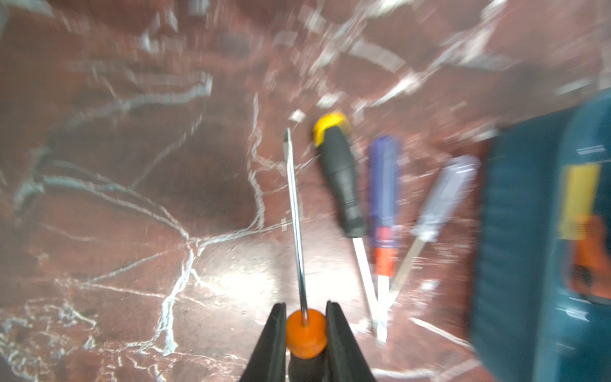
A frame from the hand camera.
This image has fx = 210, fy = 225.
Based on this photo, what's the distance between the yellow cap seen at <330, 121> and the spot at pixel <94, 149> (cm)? about 15.7 cm
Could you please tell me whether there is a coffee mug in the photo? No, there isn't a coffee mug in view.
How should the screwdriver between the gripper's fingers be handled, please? Please keep a firm hold on its handle and point the tip away from people.
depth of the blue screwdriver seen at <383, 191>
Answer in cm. about 16.6 cm
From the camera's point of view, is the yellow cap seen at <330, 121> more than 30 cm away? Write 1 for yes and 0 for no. 0
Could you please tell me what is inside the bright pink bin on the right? The bin is actually blue-teal, with blurry yellow and orange items inside.
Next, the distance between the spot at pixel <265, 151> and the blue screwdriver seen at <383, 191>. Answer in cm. about 9.5 cm
